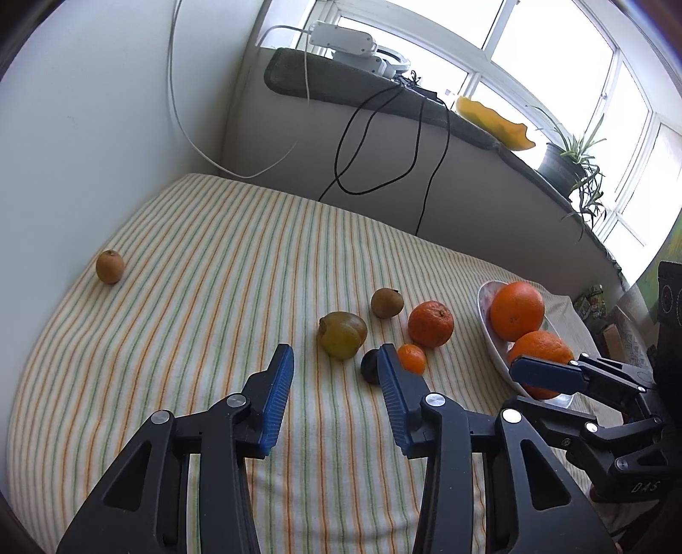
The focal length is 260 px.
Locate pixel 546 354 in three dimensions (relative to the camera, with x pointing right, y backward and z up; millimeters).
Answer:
(180, -161, -61)

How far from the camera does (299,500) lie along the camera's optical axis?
9.8 centimetres

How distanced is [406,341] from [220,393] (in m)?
0.150

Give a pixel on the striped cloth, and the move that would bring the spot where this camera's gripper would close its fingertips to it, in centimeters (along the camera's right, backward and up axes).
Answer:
(192, 298), offset (-10.3, -3.7, 2.3)

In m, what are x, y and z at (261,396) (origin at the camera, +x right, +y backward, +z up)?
(-0.027, -0.085, -0.041)

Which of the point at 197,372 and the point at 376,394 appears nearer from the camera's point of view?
the point at 197,372

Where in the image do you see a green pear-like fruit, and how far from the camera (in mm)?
[341,335], 166 mm

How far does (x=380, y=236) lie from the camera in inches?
12.30

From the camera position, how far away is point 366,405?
15.5 cm

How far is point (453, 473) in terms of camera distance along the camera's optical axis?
48mm

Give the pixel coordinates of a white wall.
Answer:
(85,128)

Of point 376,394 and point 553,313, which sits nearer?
point 376,394

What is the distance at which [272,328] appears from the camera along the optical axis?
0.175 meters

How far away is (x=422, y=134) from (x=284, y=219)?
294mm

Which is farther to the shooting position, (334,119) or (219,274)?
(334,119)

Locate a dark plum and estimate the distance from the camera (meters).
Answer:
(369,367), 0.168 meters

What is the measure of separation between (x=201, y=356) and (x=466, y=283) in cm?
31.7

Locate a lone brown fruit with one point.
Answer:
[110, 266]

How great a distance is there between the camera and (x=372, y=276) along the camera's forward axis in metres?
0.254

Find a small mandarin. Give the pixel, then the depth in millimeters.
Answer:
(411, 358), 174 millimeters

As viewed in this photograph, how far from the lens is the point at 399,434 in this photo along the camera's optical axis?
7.4cm

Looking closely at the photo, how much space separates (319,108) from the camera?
357 mm

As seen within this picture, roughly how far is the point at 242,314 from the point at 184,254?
79mm
